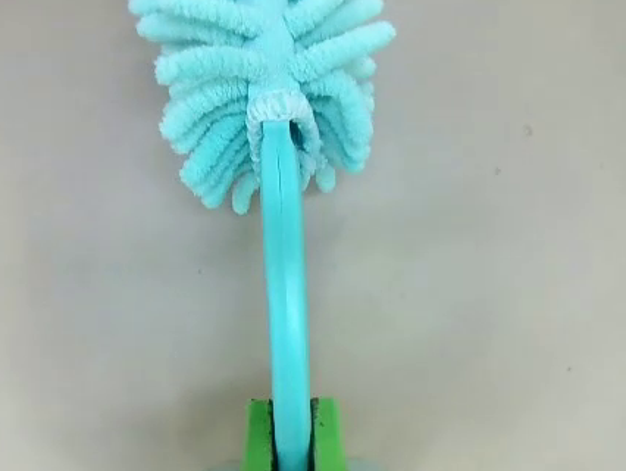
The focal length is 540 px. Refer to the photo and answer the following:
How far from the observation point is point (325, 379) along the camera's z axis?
211 millimetres

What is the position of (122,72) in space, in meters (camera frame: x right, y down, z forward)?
(-0.077, -0.068, 0.206)

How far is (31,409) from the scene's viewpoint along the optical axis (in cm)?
20.1

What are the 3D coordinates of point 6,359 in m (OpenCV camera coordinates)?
(-0.131, 0.052, 0.201)

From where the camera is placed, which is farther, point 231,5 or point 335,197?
point 335,197

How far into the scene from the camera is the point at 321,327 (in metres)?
0.212

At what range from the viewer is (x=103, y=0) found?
20.5 centimetres

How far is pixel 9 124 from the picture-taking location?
0.661 feet

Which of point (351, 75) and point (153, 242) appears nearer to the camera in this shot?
point (351, 75)

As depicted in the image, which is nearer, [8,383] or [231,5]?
[231,5]

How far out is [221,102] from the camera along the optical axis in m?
0.137

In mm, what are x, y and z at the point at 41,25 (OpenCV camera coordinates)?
(-116, -95, 203)

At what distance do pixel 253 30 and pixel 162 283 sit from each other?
113mm

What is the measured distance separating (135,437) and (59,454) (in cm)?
3.8

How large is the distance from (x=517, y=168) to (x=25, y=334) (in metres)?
0.221

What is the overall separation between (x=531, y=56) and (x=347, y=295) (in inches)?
5.28

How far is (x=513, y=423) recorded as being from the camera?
21.8 centimetres

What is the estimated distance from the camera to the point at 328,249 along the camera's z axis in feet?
0.696

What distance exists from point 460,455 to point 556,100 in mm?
161

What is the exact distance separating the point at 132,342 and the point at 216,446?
2.20 inches

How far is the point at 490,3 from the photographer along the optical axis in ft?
0.714
